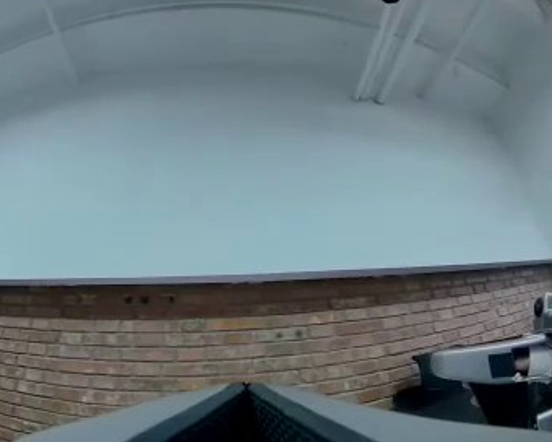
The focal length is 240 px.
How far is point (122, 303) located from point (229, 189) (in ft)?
2.420

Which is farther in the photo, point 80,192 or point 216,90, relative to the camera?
point 216,90

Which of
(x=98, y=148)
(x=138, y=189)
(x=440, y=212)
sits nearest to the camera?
(x=138, y=189)

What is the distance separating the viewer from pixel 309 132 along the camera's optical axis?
5.106 ft

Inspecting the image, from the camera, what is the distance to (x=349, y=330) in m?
1.044

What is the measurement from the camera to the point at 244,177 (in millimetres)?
1248

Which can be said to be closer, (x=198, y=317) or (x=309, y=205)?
(x=198, y=317)

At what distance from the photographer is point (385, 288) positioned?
1.202m

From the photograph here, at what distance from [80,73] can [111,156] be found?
4.013 feet

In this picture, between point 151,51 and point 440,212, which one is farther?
point 151,51

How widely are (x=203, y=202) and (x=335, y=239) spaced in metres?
0.640

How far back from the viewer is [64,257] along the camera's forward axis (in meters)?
0.852

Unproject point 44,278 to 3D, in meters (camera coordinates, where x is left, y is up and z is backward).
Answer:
(1.005, -0.217, -0.782)

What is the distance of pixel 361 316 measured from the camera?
1.094m

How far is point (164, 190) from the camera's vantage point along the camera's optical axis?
112.3 centimetres

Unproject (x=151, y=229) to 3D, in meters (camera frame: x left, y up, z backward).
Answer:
(0.545, -0.029, -1.000)

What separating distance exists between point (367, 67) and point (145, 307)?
2.121 meters

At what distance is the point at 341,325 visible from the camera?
1.051 metres

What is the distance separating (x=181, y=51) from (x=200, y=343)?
2097mm

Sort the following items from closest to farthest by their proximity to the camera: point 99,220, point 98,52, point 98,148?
1. point 99,220
2. point 98,148
3. point 98,52

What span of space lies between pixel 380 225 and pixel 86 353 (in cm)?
153.1

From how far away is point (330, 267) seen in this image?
1049 millimetres

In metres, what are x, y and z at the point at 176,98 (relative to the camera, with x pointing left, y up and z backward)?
(0.670, 0.870, -1.566)
